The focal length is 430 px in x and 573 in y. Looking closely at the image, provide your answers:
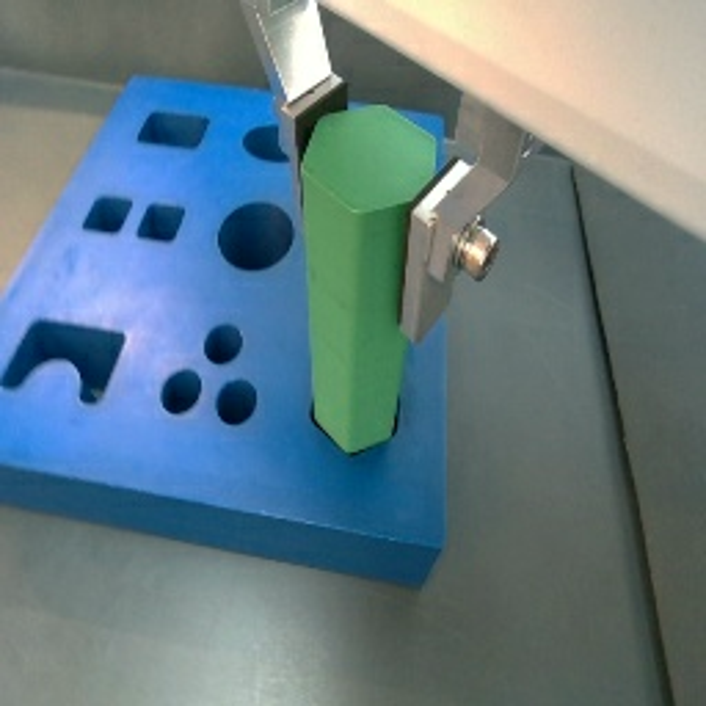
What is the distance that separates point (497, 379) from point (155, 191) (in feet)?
0.757

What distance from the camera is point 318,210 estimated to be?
0.122 metres

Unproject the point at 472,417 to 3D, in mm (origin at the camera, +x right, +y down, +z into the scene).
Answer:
(77, 30, 260)

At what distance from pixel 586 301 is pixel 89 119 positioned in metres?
0.428

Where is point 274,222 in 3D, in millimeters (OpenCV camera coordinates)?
(-44, -62, 270)

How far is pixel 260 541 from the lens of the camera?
0.662 feet

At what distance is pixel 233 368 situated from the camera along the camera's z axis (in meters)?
0.209

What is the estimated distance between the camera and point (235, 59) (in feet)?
1.284

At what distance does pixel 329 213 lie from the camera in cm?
11.9

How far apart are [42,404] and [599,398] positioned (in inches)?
12.17

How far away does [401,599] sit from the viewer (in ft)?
0.699

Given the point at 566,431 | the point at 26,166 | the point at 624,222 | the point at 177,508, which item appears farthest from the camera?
the point at 26,166

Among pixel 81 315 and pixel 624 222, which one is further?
pixel 624 222

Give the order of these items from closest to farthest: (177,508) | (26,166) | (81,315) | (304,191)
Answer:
(304,191), (177,508), (81,315), (26,166)

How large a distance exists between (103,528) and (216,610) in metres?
0.070

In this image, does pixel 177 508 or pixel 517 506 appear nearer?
pixel 177 508

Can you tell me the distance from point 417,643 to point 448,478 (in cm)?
6.8

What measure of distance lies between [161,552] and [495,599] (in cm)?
17.0

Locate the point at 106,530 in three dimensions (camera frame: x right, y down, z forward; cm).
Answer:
(-12.4, 6.9, 22.2)

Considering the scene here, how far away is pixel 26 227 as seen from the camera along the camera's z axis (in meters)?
0.317

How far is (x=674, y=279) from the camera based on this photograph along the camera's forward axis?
256 mm

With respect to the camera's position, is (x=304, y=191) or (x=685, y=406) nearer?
(x=304, y=191)

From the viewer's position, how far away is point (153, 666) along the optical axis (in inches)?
7.72
